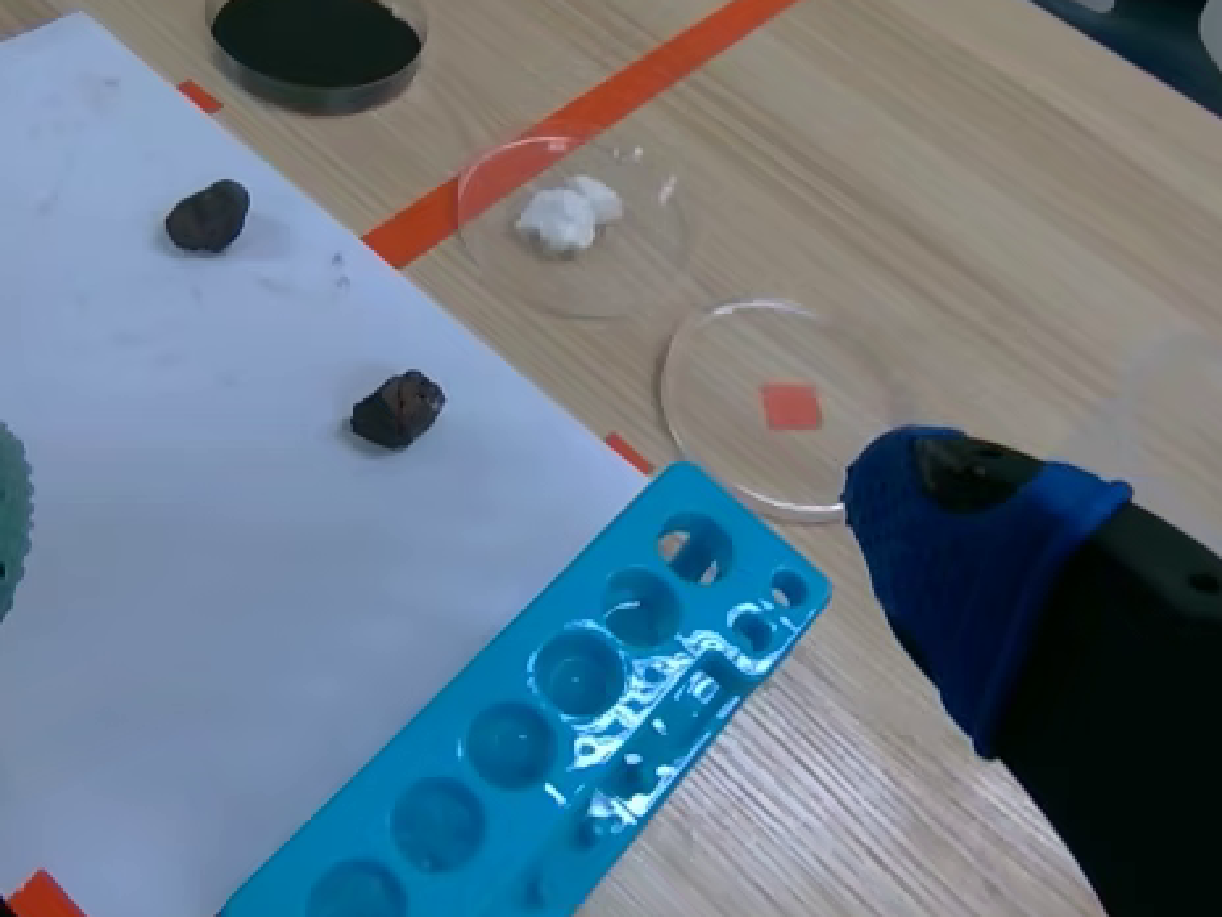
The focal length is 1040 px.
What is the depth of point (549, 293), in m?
0.379
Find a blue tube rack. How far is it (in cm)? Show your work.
Position in the image: (549, 783)
Edge pixels: (419, 713), (607, 874)
Size in the image = √((607 − 419)² + (874 − 713)²) = 248 px
True size ≈ 5.3 cm
Distance from the camera = focal length × true size / size in the image = 1040 × 5.3 / 248 = 22.2 cm
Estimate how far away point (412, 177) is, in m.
0.397
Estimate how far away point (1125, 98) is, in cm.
51.9
